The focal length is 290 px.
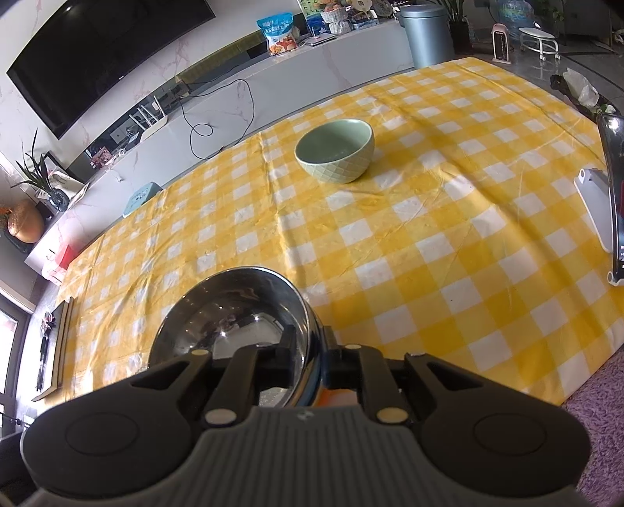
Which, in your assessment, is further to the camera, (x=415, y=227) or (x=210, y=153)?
(x=210, y=153)

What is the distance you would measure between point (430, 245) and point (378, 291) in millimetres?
66

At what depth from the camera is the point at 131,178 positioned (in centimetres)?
140.9

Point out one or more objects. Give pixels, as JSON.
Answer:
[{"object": "phone", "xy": [614, 195]}]

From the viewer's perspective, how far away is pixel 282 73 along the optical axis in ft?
4.04

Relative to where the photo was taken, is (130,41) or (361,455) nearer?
(361,455)

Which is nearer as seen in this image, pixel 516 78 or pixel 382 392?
pixel 382 392

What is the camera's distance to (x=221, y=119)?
1.33 m

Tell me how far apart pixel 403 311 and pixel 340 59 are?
4.834ft

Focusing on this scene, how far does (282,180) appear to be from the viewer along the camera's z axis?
39.6 cm

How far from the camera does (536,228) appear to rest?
0.22 meters

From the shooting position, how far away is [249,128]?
141.2 centimetres

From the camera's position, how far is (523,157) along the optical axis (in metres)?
0.27

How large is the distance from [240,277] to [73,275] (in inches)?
24.96

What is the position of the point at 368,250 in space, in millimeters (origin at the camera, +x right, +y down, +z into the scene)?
(59, -11, 279)

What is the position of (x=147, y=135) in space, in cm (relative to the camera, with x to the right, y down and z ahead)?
(-86.2, -68.6, 130.5)

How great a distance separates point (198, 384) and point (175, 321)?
122 mm

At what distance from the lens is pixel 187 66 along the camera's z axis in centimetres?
126.0
